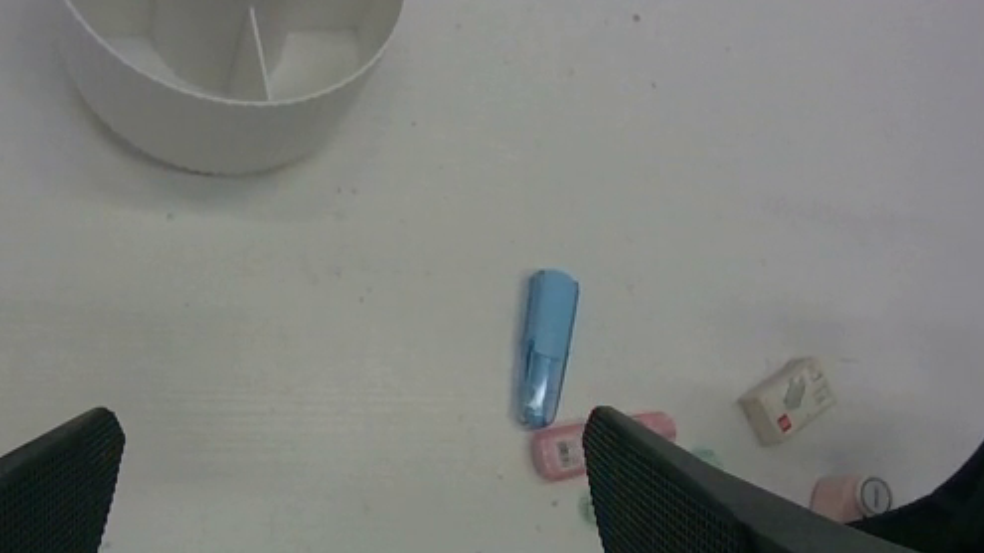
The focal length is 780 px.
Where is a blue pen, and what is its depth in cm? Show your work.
Location: (553, 291)
Edge pixels: (537, 427), (555, 270)
Size in pixels = sqrt((555 - 537)^2 + (427 - 270)^2) = 158 px
Actual size ≈ 8.4 cm
Distance from the camera = focal length * actual size / size in pixels = 780 * 8.4 / 158 = 41.5 cm
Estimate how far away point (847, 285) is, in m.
0.499
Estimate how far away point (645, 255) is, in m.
0.455
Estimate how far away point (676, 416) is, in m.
0.437
